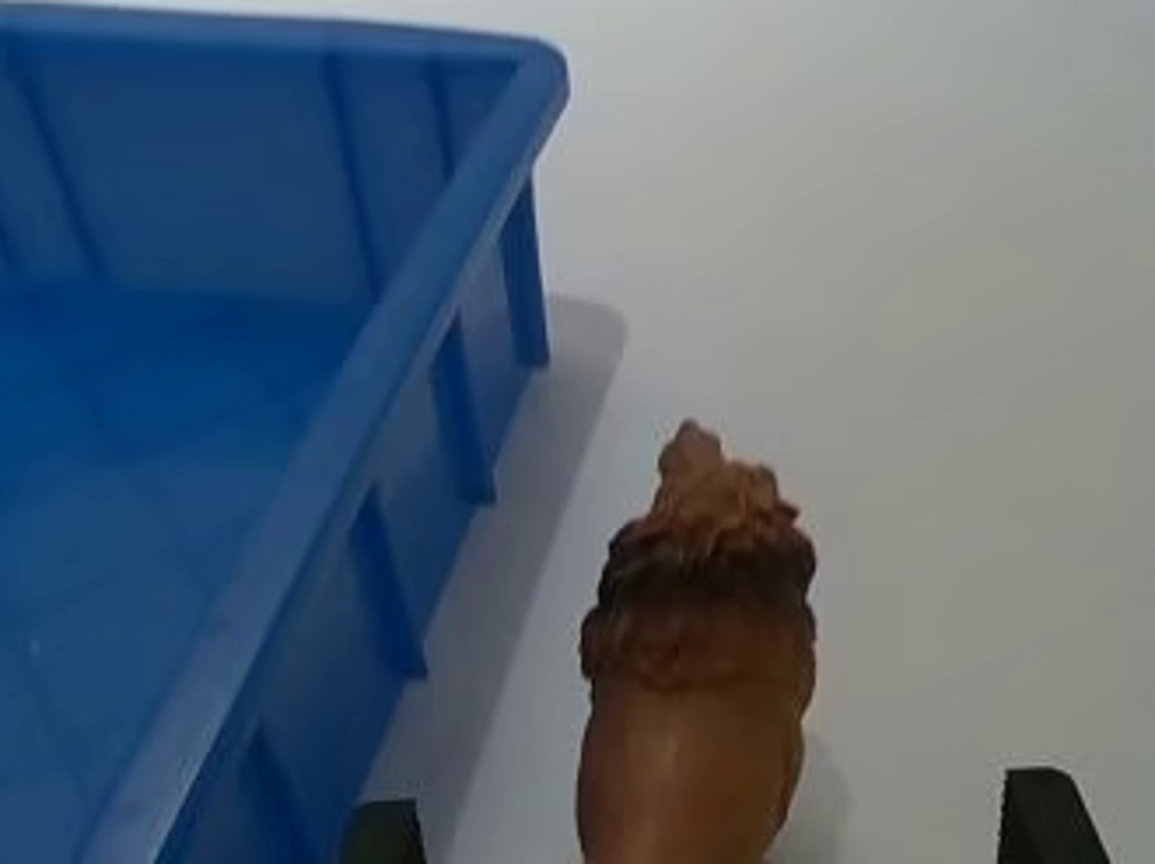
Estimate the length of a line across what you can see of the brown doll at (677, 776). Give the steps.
Physical size: about 2.9 cm
Opposite edges: (583, 765), (791, 791)
Size in pixels = sqrt((791 - 583)^2 + (791 - 765)^2) = 210 px
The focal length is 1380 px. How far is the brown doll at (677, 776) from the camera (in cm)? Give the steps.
Depth = focal length * physical size / size in pixels = 1380 * 2.9 / 210 = 19.1 cm
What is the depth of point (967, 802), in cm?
23.7
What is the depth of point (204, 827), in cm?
15.9
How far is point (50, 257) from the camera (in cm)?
34.0
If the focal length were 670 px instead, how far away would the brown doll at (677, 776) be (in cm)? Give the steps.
Depth = focal length * physical size / size in pixels = 670 * 2.9 / 210 = 9.3 cm
